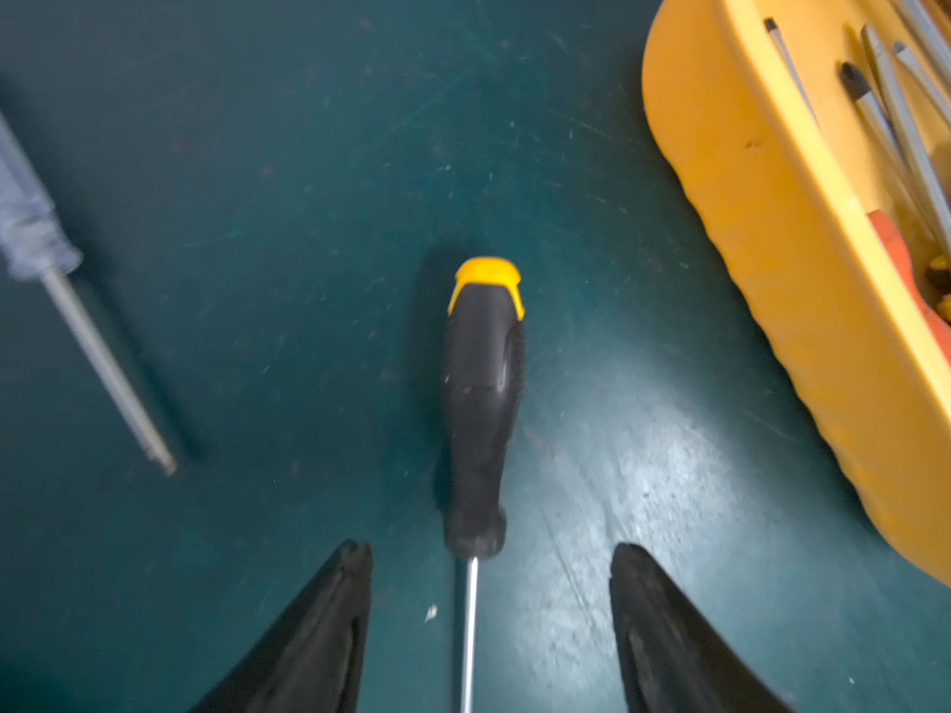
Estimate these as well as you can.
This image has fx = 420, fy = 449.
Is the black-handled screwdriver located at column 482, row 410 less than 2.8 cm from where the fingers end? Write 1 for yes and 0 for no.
0

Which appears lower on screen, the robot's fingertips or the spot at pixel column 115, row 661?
the spot at pixel column 115, row 661

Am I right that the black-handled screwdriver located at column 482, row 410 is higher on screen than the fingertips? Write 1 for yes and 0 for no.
1

